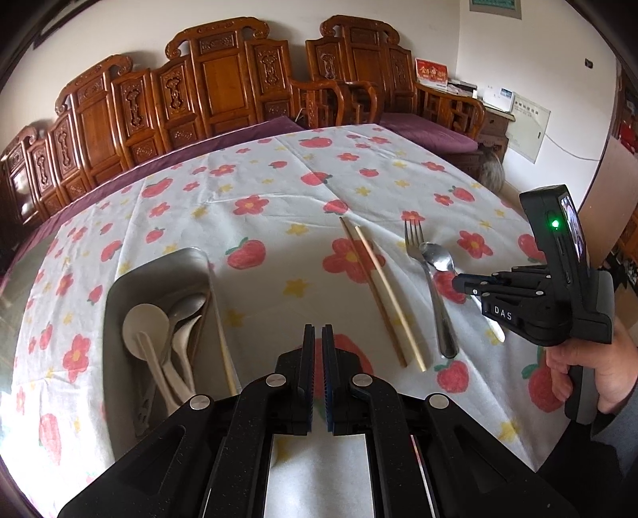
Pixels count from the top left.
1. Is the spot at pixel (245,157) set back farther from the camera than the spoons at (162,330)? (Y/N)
Y.
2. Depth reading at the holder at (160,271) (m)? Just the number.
0.216
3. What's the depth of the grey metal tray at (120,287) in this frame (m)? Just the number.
0.193
